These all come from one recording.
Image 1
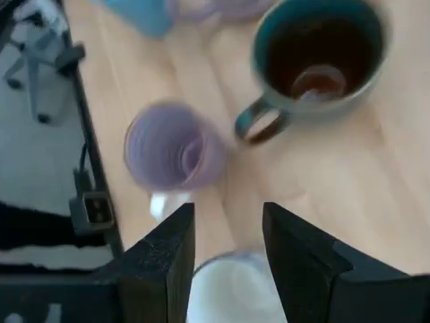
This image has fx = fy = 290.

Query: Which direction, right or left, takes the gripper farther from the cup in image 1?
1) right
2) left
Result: 2
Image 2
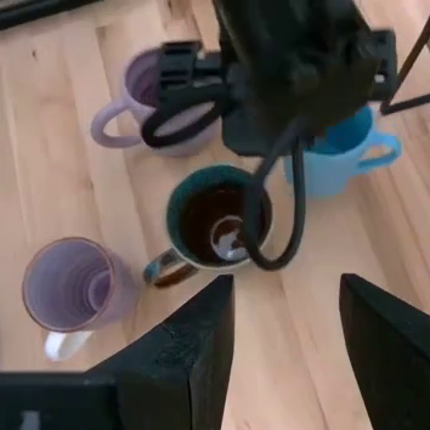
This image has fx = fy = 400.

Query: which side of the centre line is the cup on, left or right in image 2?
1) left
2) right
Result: 1
